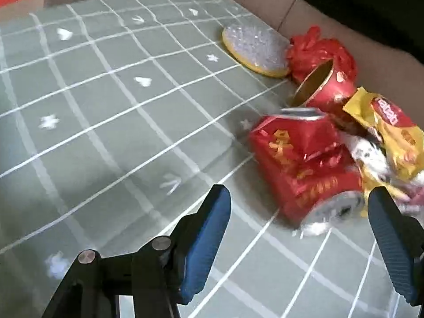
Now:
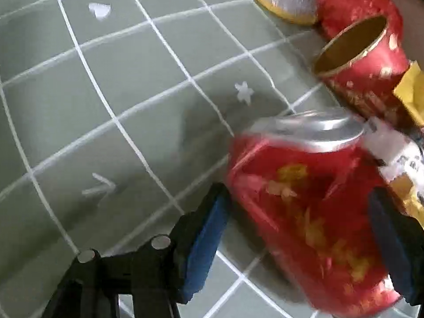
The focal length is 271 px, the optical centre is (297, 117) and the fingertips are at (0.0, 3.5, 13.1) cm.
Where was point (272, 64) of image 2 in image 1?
[262, 106]
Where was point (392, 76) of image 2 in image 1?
[343, 100]
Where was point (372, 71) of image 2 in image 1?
[328, 99]
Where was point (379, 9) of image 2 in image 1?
[332, 54]
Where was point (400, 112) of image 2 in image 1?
[355, 124]
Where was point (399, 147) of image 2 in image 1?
[355, 144]
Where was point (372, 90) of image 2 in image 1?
[332, 112]
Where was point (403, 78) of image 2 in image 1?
[351, 99]
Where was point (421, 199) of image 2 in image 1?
[381, 179]
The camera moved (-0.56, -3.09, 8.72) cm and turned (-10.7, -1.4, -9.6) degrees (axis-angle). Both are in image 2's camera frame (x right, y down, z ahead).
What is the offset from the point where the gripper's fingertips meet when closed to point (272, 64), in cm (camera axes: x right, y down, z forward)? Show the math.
In image 1: (262, 106)
Lens distortion: too large to triangulate
Depth by eye ≈ 18.8 cm
Right of the camera = (x - centre x) × depth / focal length = (272 - 297) × 18.8 / 271 = -1.7 cm
Down from the camera = (y - centre y) × depth / focal length = (64 - 117) × 18.8 / 271 = -3.7 cm
Offset = (right, down, depth) - fingertips = (-1.7, -3.7, 18.8) - (0.0, 3.5, 13.1) = (-1.7, -7.2, 5.7) cm
Is that point where the fingertips would close? no
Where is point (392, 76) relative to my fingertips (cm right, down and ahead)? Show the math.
In image 1: (343, 100)
Lens distortion: too large to triangulate
Depth by eye ≈ 18.2 cm
Right of the camera ≈ 6.8 cm
Down from the camera ≈ -2.9 cm
Offset = (right, down, depth) - fingertips = (6.8, -2.9, 18.2) - (0.0, 3.5, 13.1) = (6.8, -6.4, 5.1) cm
Is that point where the fingertips would close? no
